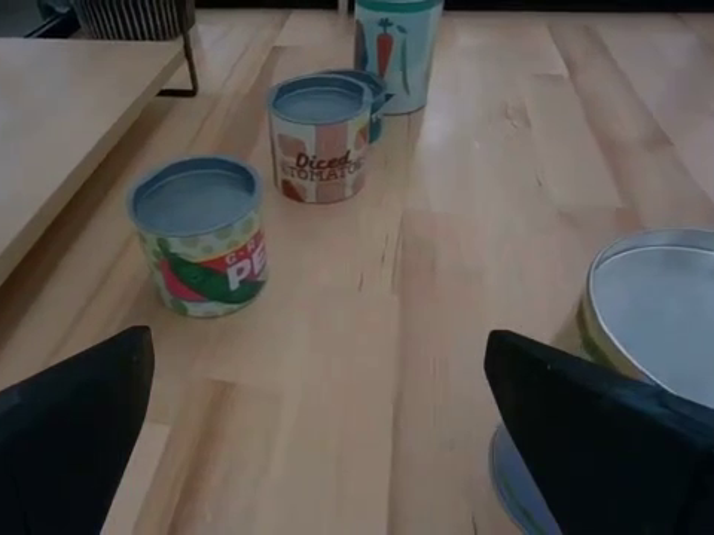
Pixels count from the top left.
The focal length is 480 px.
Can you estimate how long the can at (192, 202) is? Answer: 0.084 m
